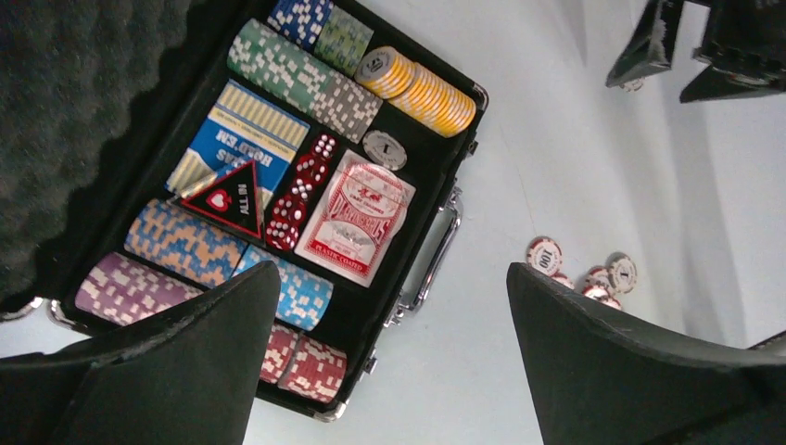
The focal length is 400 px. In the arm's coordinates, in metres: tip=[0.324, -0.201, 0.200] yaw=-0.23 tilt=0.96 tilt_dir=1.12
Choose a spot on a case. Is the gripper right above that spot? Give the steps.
Case: pixel (140, 155)
Where the gripper would land: (328, 255)
Error right in the picture ≈ -0.124 m
Error up in the picture ≈ 0.066 m
Picture right, in the arm's axes = (cos(yaw), sin(yaw)) = (cos(-0.23), sin(-0.23)) = (0.974, -0.228)
Picture up, in the arm's axes = (-sin(yaw), cos(yaw)) = (0.228, 0.974)
Move = error right · picture right + error up · picture up = -0.124 · (0.974, -0.228) + 0.066 · (0.228, 0.974) = (-0.106, 0.093) m
Target = tip + move = (0.324, -0.201) + (-0.106, 0.093) = (0.218, -0.108) m
Distance to move = √((-0.106)² + 0.093²) = 0.141 m
Lined up (within 0.02 m)? 0.141 ≥ 0.02, so no
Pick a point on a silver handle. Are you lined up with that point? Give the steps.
Silver handle: pixel (454, 206)
Where the gripper would land: (328, 255)
Error right in the picture ≈ 0.109 m
Error up in the picture ≈ 0.041 m
Picture right, in the arm's axes = (cos(yaw), sin(yaw)) = (cos(-0.23), sin(-0.23)) = (0.974, -0.228)
Picture up, in the arm's axes = (-sin(yaw), cos(yaw)) = (0.228, 0.974)
Move = error right · picture right + error up · picture up = 0.109 · (0.974, -0.228) + 0.041 · (0.228, 0.974) = (0.116, 0.015) m
Target = tip + move = (0.324, -0.201) + (0.116, 0.015) = (0.440, -0.186) m
Distance to move = √(0.116² + 0.015²) = 0.117 m
Lined up (within 0.02 m)? 0.117 ≥ 0.02, so no
